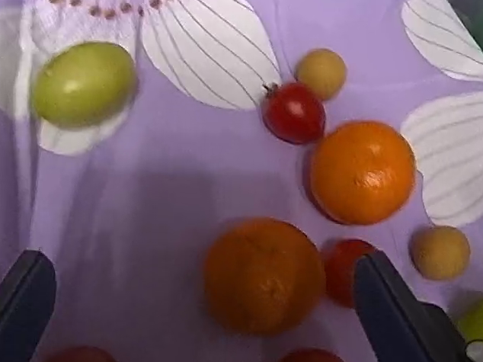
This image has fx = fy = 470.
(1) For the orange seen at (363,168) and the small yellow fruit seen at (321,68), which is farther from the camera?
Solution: The small yellow fruit
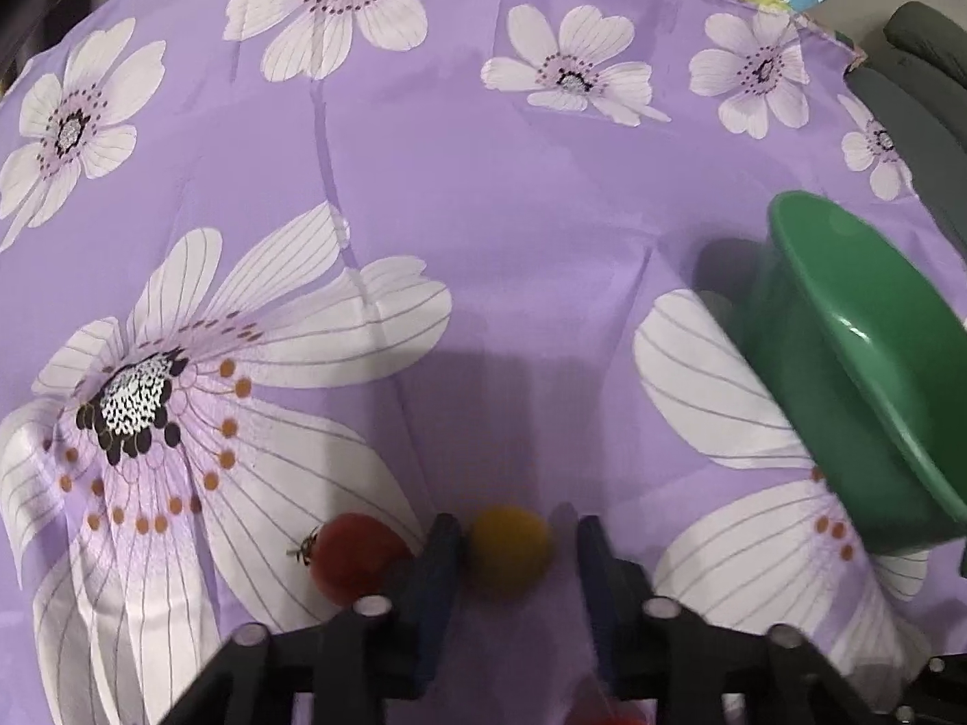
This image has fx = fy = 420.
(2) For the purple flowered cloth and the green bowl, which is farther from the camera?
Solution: The purple flowered cloth
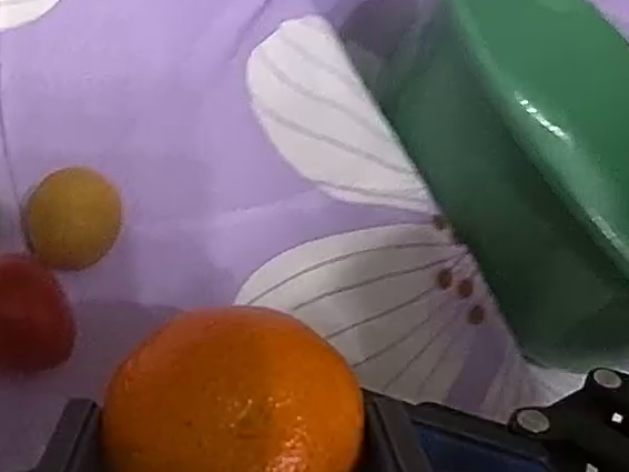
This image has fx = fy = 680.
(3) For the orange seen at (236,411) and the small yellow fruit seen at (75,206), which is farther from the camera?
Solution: The small yellow fruit
